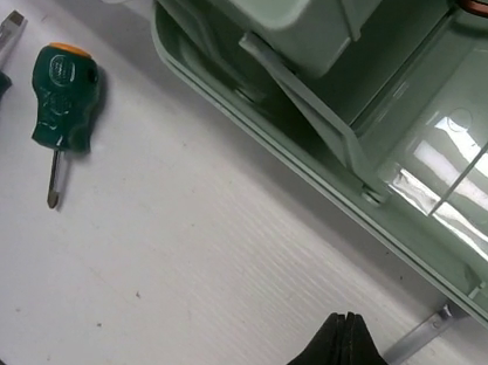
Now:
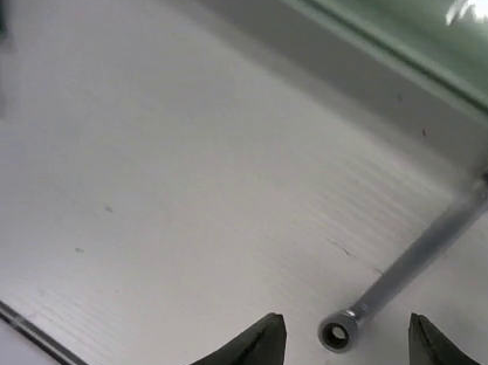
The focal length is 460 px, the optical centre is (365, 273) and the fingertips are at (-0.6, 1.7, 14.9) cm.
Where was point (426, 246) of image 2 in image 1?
[392, 354]
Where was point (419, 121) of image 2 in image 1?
[399, 270]
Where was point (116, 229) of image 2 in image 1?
[140, 313]
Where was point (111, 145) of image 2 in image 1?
[155, 247]
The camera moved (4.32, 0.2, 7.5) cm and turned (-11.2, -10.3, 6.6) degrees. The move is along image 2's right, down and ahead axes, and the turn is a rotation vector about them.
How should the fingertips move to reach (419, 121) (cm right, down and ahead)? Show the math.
In image 1: (399, 270)
Lens distortion: small
With the camera's turn undone = (399, 270) rotated by (11.2, 10.3, -6.6) degrees = (480, 168)
Shift in x = 480 - 419 = 61 px
Pixels from centre = 480 - 365 = 115 px
Depth = (focal length * move right - pixels from centre * move ahead) / shift = (460 * 4.32 - 115 * 7.5) / 61 = (1987.2 - 862.5) / 61 = 1124.7 / 61 = 18.4 cm
Right of the camera = (x - centre x) * depth / focal length = (419 - 365) * 18.4 / 460 = 2.2 cm
Down from the camera = (y - centre y) * depth / focal length = (121 - 273) * 18.4 / 460 = -6.1 cm
From the fingertips = (right, down, depth) - fingertips = (2.2, -6.1, 18.4) - (-0.6, 1.7, 14.9) = (2.8, -7.8, 3.5) cm
Between the fingers? no
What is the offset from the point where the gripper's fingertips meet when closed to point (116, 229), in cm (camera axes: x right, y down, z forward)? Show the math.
In image 1: (140, 313)
Lens distortion: small
With the camera's turn undone = (140, 313) rotated by (11.2, 10.3, -6.6) degrees = (236, 242)
Shift in x = 236 - 116 = 120 px
Pixels from centre = 236 - 365 = -129 px
Depth = (focal length * move right - pixels from centre * move ahead) / shift = (460 * 4.32 - (-129) * 7.5) / 120 = (1987.2 - (-967.5)) / 120 = 2954.7 / 120 = 24.6 cm
Right of the camera = (x - centre x) * depth / focal length = (116 - 365) * 24.6 / 460 = -13.3 cm
Down from the camera = (y - centre y) * depth / focal length = (229 - 273) * 24.6 / 460 = -2.4 cm
From the fingertips = (right, down, depth) - fingertips = (-13.3, -2.4, 24.6) - (-0.6, 1.7, 14.9) = (-12.7, -4.1, 9.7) cm
Between the fingers? no
